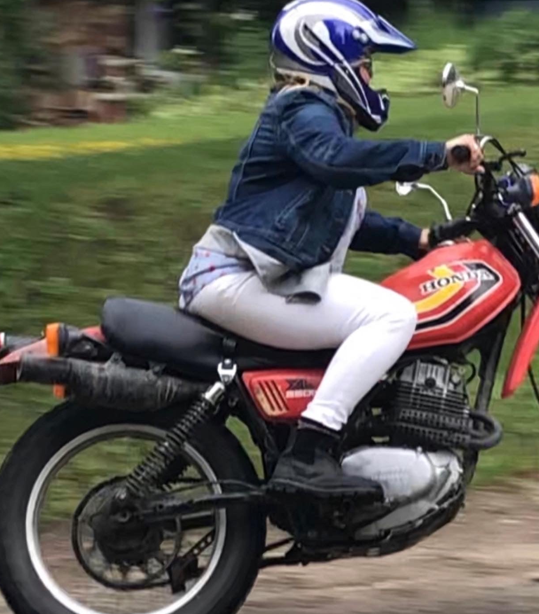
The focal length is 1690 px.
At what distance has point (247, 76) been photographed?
16.5m

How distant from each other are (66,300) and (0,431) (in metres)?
1.25

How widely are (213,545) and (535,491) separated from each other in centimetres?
194

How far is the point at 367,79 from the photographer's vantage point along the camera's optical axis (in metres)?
4.79

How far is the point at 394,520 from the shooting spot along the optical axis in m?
4.76

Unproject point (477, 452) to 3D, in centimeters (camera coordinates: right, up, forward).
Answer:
(59, -42, 484)

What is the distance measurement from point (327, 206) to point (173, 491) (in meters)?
0.91

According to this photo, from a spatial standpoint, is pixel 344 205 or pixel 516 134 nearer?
pixel 344 205

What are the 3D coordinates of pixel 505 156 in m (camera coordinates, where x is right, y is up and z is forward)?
(0.68, 0.43, 4.88)

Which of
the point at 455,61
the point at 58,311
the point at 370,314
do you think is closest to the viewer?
the point at 370,314

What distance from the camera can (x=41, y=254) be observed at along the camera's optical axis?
8.30 metres

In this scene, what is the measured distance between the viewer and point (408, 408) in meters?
4.76

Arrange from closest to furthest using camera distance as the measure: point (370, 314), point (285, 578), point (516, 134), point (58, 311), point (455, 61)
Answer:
point (370, 314), point (285, 578), point (58, 311), point (516, 134), point (455, 61)

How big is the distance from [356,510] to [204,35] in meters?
13.6

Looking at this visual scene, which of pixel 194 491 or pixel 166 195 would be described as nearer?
pixel 194 491

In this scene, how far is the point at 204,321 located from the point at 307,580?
114cm

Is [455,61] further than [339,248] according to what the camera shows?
Yes

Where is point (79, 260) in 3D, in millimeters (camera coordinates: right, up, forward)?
(-930, 230, 8303)

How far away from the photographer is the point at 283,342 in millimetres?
4754

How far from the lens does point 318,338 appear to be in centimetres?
473

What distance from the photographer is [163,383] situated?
15.5 ft

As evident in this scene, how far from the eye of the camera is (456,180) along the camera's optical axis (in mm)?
9112

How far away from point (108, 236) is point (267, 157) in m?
3.85
